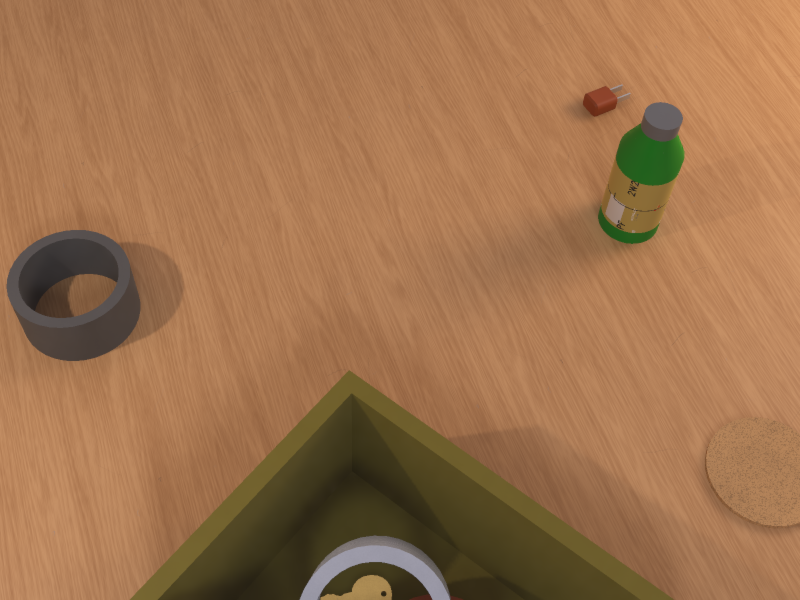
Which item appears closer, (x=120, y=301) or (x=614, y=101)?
(x=120, y=301)

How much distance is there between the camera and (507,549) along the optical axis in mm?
688

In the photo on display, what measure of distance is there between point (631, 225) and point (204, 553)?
0.466 m

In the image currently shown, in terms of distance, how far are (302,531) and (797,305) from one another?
1.491 feet

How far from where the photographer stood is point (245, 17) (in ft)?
3.480

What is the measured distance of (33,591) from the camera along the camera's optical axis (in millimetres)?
722

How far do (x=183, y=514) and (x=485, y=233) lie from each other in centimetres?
35.1

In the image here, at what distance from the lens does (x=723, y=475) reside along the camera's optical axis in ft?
2.579

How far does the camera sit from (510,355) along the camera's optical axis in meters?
0.844

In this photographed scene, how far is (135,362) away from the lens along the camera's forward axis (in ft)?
2.716

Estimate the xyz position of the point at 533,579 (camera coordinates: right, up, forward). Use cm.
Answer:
(8.8, -18.5, 69.3)

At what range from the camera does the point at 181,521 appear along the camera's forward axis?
754mm

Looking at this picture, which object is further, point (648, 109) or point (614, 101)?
point (614, 101)

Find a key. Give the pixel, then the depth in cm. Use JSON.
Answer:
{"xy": [365, 590], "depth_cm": 72.4}

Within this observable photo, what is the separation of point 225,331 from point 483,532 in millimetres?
280

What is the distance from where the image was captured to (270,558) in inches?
28.81

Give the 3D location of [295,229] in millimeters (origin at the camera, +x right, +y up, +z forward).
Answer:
(-91, 61, 909)

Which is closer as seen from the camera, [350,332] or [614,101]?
[350,332]
